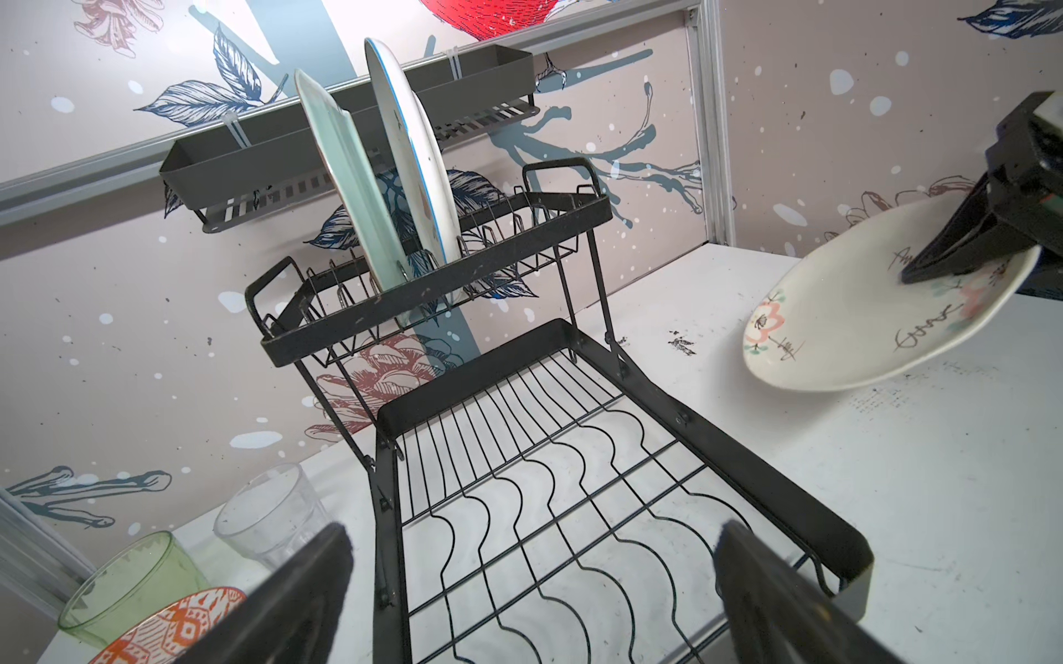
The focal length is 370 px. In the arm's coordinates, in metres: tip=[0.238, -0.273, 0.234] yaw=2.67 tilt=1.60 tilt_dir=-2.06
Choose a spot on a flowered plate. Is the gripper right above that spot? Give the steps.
Flowered plate: pixel (851, 310)
Spot straight below the gripper: below the picture
Error right in the picture ≈ 0.259 m
Error up in the picture ≈ 0.227 m
Picture right, in the arm's axes = (cos(yaw), sin(yaw)) = (cos(2.67), sin(2.67)) = (-0.891, 0.454)
Picture up, in the arm's axes = (-sin(yaw), cos(yaw)) = (-0.454, -0.891)
Move = error right × picture right + error up × picture up = 0.259 × (-0.891, 0.454) + 0.227 × (-0.454, -0.891) = (-0.334, -0.085) m
Goal = tip + move = (0.238, -0.273) + (-0.334, -0.085) = (-0.096, -0.358) m
Distance to move = √((-0.334)² + (-0.085)²) = 0.345 m
Lined up (within 0.02 m)? 0.345 ≥ 0.02, so no
